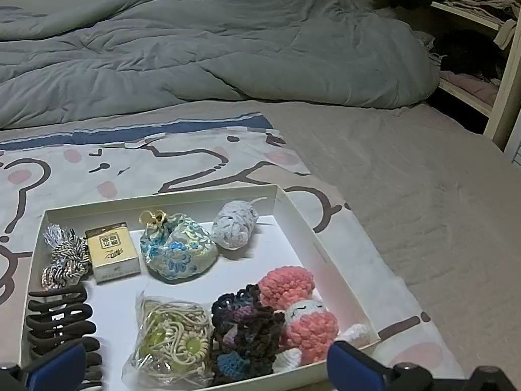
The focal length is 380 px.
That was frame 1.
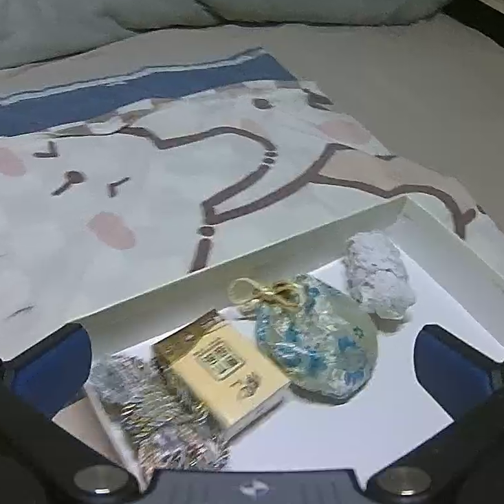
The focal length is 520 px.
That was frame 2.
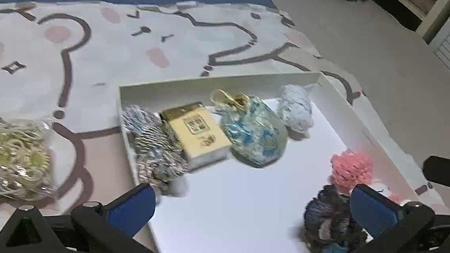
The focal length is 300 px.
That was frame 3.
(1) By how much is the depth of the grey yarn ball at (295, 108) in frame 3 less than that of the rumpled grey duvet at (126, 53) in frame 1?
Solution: 18.0 inches
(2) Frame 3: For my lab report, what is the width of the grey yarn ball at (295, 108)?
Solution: 1.9 inches
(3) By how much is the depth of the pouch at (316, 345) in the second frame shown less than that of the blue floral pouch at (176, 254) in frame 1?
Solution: 3.5 inches
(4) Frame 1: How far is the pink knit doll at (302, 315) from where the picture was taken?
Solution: 13.0 inches
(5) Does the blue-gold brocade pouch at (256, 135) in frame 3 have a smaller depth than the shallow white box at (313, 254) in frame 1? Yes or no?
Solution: Yes
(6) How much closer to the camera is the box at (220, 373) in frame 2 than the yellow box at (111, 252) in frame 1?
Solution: 4.6 inches
